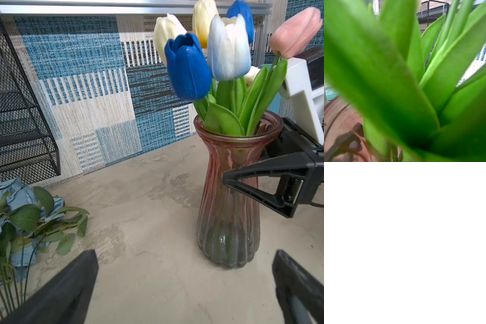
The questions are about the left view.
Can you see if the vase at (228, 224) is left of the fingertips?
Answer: Nope.
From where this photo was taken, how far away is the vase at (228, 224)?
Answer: 0.244 m.
